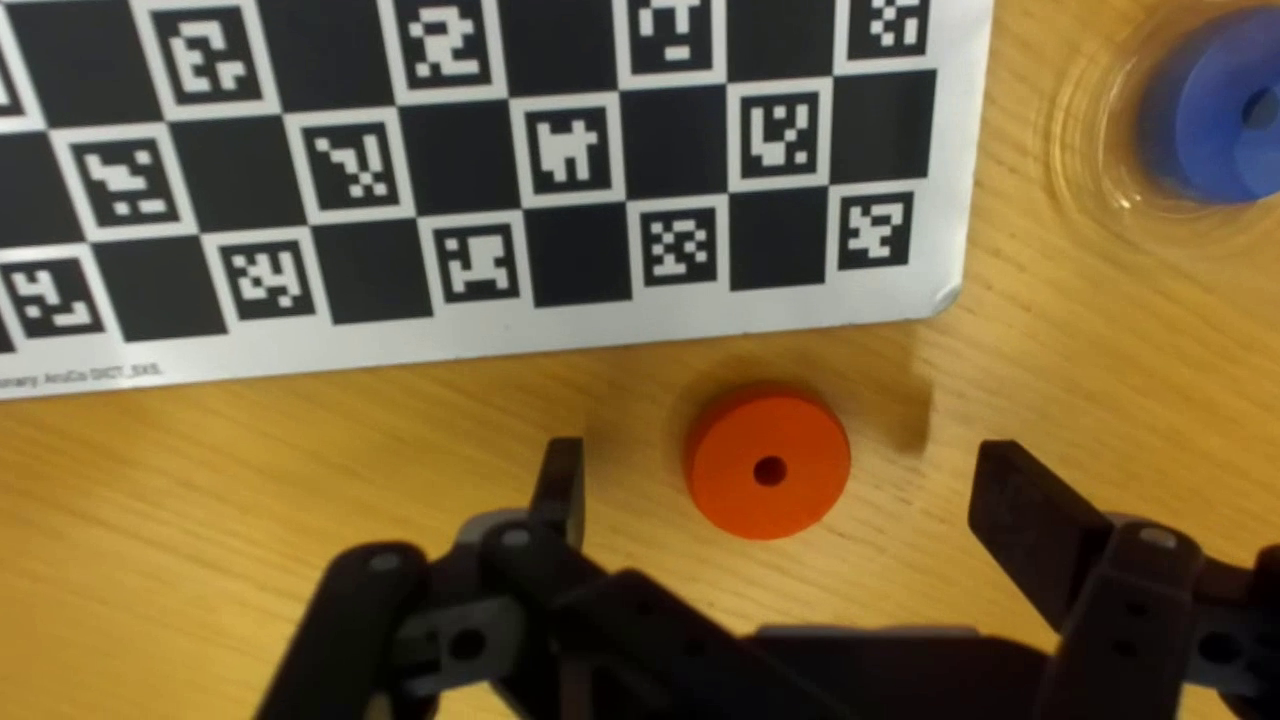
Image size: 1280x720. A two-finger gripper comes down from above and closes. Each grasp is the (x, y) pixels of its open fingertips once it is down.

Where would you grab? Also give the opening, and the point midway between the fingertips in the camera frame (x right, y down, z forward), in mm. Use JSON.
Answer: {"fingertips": [[647, 510], [886, 405]], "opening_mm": 59, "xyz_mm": [28, 22, 167]}

